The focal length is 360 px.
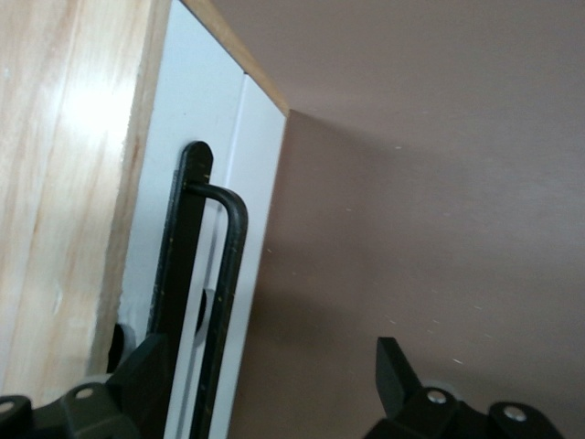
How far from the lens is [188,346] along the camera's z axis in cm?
20.4

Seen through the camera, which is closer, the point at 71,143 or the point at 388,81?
the point at 71,143

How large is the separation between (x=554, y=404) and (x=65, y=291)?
352mm

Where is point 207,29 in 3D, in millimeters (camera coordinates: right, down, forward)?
(-43, -94, 170)

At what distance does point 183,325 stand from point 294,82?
24.1 centimetres

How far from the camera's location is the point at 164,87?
15.0 cm

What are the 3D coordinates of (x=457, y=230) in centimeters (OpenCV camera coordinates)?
(13.8, 0.6, 30.0)

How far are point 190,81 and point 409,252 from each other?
0.226 m

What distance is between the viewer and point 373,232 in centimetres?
31.6

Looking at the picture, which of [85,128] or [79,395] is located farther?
[85,128]

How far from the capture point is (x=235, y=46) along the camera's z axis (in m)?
0.200

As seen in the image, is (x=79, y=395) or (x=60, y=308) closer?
(x=79, y=395)

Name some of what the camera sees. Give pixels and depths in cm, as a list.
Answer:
- drawer handle (223, 273): 17.6 cm

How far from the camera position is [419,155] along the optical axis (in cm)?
30.7

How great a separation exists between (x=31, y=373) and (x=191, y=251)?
0.083 meters

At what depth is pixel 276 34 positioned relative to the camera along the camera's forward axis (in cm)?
33.7

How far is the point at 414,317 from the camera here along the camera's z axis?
12.10 inches

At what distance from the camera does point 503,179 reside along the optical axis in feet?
0.957
